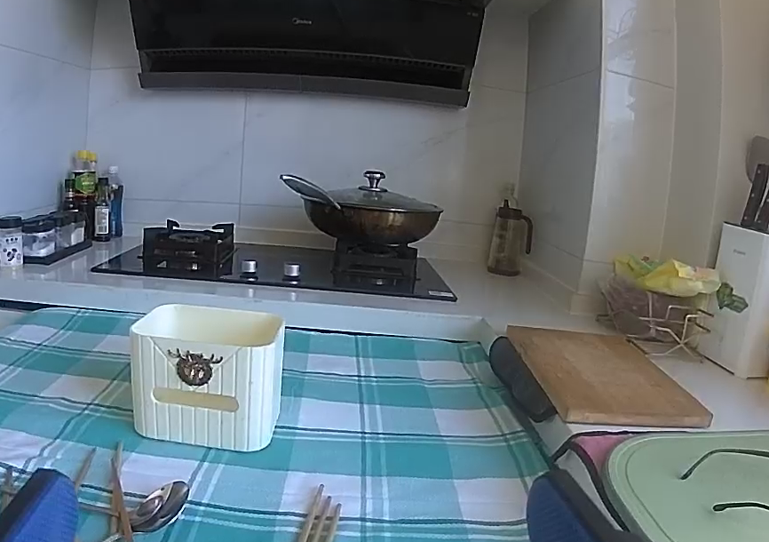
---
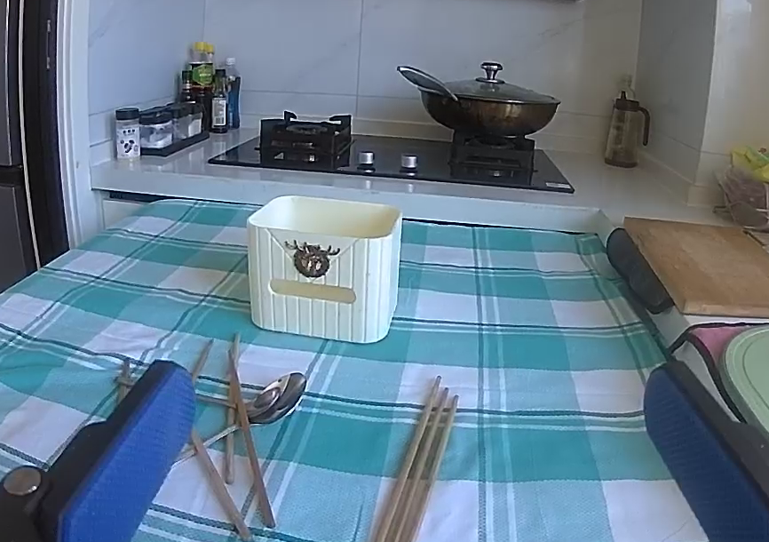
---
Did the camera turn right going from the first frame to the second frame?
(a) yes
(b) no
b
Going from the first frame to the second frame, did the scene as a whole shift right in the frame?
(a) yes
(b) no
a
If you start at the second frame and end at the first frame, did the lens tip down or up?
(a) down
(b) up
b
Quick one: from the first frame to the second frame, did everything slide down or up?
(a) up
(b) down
a
